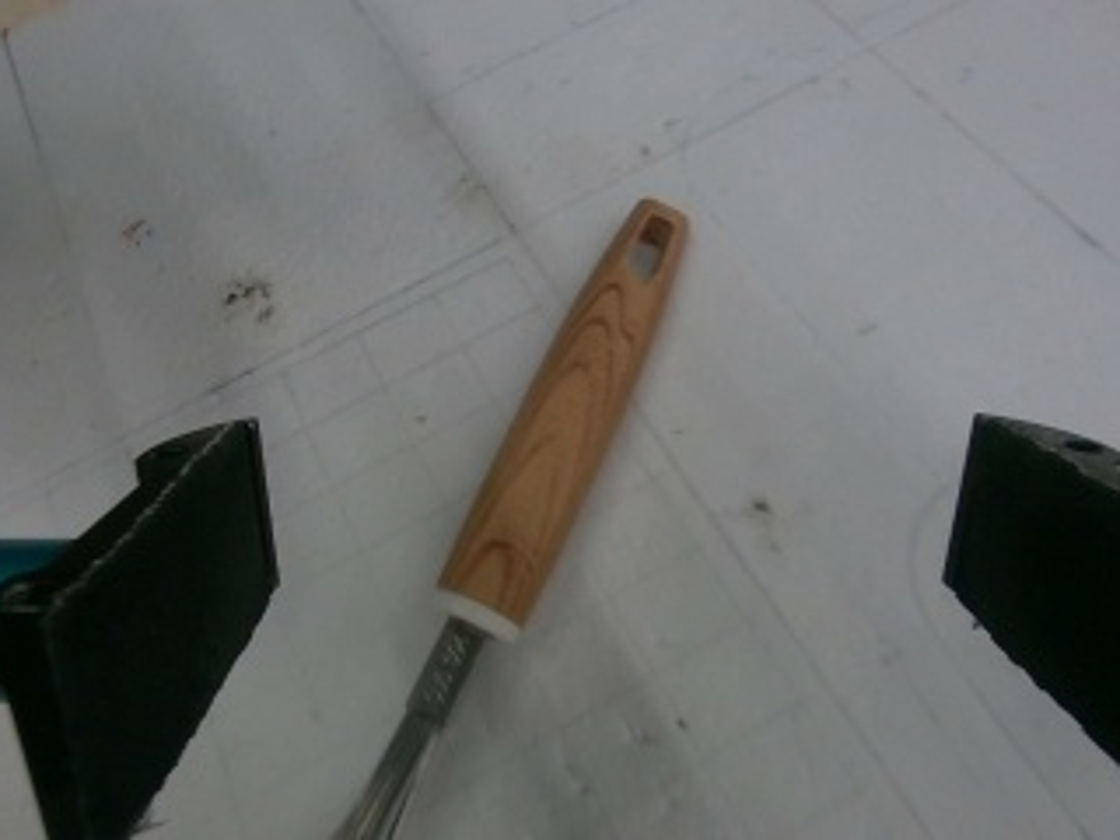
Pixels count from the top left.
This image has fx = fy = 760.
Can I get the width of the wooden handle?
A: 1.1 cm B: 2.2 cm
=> B
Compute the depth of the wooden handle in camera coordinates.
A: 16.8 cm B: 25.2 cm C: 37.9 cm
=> A
